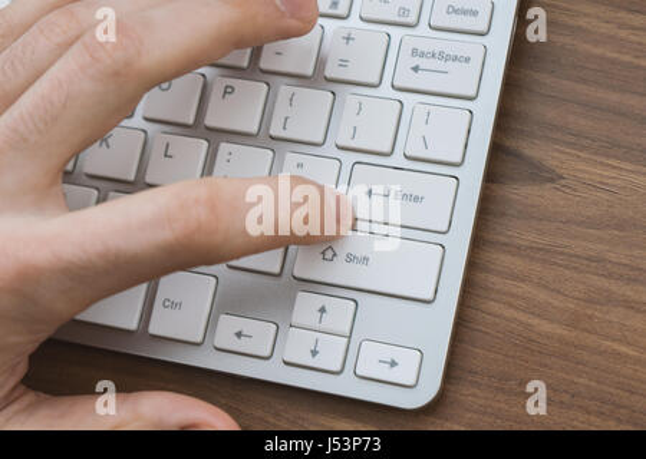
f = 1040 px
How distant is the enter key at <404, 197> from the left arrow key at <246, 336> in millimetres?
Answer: 59 millimeters
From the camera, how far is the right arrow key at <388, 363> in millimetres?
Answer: 281 millimeters
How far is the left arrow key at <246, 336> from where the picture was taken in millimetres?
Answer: 289 millimeters
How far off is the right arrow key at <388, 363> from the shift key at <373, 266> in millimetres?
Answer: 27 millimeters
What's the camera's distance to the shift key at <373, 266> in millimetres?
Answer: 285 millimeters
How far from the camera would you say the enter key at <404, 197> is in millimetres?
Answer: 287 millimeters
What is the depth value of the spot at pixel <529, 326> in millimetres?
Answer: 287 millimeters
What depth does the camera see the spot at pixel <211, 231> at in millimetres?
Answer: 270 millimeters
